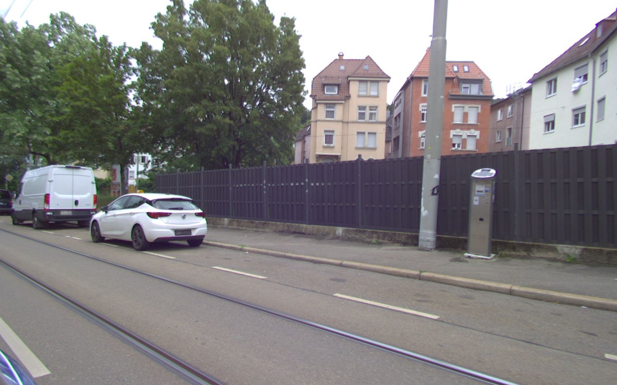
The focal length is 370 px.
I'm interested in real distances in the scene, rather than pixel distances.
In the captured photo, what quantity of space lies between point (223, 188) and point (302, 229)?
4213 millimetres

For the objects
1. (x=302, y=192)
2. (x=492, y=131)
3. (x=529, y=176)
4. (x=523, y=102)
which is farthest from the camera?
(x=492, y=131)

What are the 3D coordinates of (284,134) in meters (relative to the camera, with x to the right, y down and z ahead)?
(-1.64, -3.83, 25.18)

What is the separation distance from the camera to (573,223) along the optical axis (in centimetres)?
688

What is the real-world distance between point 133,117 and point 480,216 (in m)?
23.4

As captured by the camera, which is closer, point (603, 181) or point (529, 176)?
point (603, 181)

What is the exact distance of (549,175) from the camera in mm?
7148

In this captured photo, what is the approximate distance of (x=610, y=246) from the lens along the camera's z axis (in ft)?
21.4

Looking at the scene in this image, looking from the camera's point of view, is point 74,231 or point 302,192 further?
point 74,231

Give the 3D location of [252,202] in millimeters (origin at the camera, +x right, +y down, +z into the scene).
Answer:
(-1941, 335, 12744)

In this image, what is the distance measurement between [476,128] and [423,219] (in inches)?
1548

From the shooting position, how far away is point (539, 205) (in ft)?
23.8

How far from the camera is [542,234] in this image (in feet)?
23.7

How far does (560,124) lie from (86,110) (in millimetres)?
32644

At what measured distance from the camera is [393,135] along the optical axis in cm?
5333

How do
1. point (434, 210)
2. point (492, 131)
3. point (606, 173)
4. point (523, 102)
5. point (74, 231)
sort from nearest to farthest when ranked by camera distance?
point (606, 173) < point (434, 210) < point (74, 231) < point (523, 102) < point (492, 131)

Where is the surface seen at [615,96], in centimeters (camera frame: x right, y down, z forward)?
(1717, -524, 2074)

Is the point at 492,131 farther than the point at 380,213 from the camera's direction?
Yes

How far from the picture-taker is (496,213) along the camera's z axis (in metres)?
7.47

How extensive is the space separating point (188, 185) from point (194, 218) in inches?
239

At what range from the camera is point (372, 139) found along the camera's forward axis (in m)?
44.0

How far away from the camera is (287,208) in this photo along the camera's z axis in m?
11.6

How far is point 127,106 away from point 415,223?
20.7 m
